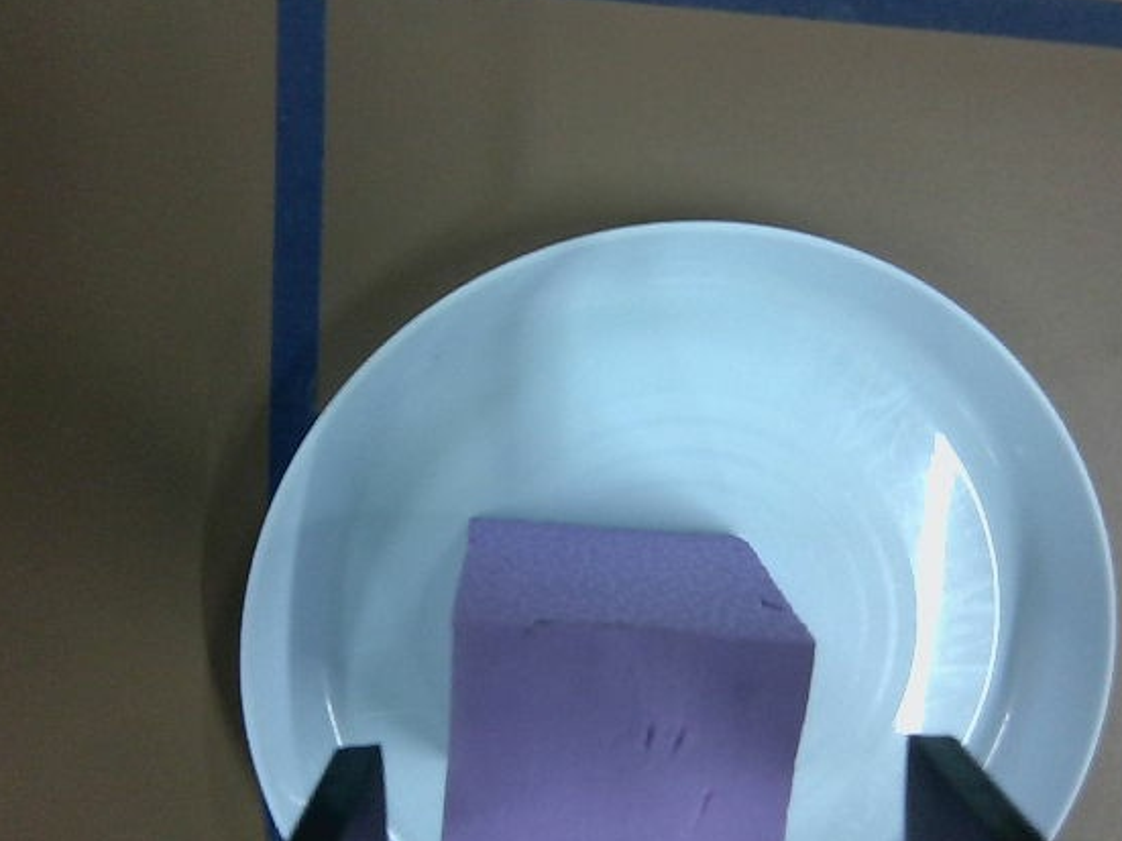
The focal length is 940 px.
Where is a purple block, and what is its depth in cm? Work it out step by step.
Location: (628, 756)
Endpoints: (450, 716), (799, 738)
Span in the image = sqrt((799 - 450)**2 + (738 - 716)**2) = 350 px
True span ~ 6.0 cm
Distance from the camera = focal length * true span / span in the image = 940 * 6.0 / 350 = 16.1 cm
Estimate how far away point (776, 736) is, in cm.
16.2
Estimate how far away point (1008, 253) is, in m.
0.210
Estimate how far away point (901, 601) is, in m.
0.218
